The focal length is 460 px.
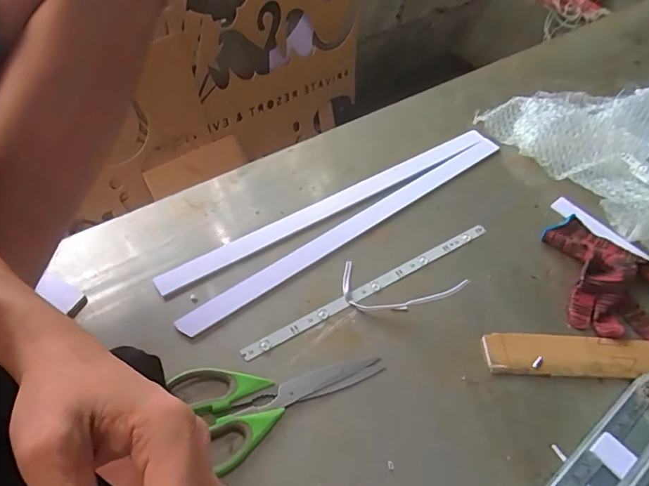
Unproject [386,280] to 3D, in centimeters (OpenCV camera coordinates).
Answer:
(7.3, 4.5, 56.4)

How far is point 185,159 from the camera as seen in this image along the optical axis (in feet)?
4.391

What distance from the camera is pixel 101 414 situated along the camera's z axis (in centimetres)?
17.6

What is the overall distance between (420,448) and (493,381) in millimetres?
112

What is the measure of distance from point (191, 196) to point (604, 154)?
587 millimetres

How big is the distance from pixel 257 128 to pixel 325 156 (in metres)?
0.821

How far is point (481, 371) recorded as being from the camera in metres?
0.510

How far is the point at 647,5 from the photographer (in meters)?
1.071

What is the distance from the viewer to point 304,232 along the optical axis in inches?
23.71

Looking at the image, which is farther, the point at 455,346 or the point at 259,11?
the point at 259,11

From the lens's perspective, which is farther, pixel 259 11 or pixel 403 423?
pixel 259 11

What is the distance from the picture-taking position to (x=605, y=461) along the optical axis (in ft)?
1.471

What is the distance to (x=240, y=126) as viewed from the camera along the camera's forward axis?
1396 millimetres

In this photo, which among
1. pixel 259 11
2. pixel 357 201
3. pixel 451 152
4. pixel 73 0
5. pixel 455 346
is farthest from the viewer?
pixel 259 11

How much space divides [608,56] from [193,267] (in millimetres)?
872

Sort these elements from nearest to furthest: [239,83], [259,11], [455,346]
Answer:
[455,346] < [259,11] < [239,83]

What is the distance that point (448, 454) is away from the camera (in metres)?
0.456

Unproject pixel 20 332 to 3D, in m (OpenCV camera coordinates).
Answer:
(-0.148, 0.044, 0.212)

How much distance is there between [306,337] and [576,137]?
19.81 inches

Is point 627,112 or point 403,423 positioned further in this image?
point 627,112

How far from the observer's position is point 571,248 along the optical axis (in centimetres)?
61.1

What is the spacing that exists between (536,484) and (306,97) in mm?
1334

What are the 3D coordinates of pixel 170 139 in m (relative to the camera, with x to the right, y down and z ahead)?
(-0.443, -0.299, 1.289)
